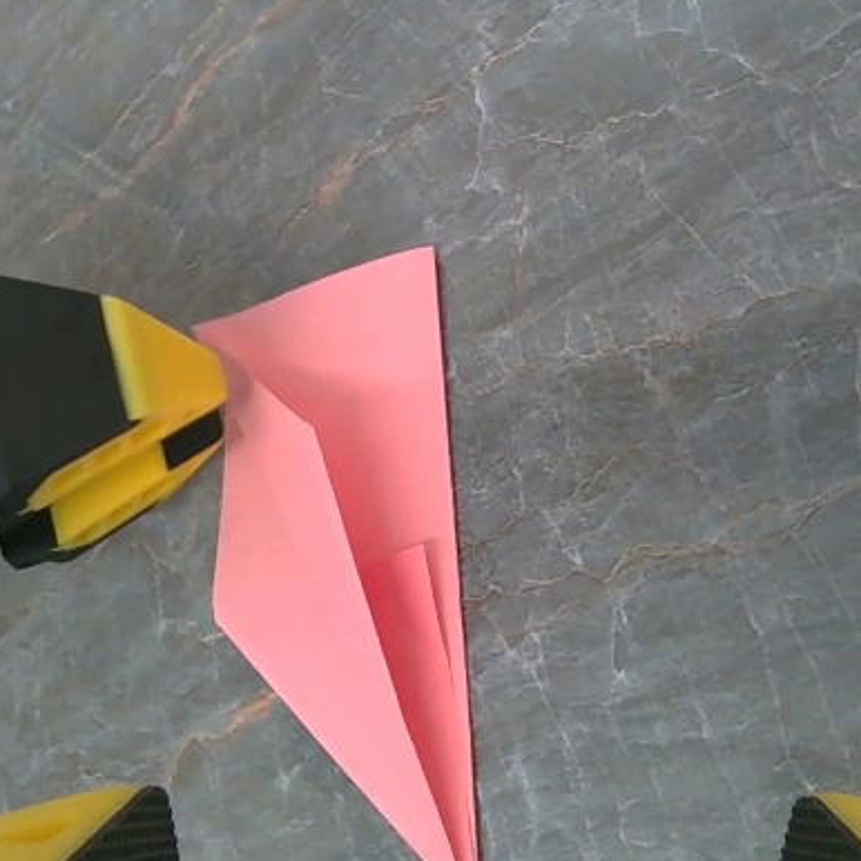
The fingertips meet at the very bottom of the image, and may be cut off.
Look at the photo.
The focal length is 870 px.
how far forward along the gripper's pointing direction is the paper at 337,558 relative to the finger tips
Roughly 160 millimeters
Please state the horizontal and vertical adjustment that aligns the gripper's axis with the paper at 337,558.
42 millimeters left, 58 millimeters down
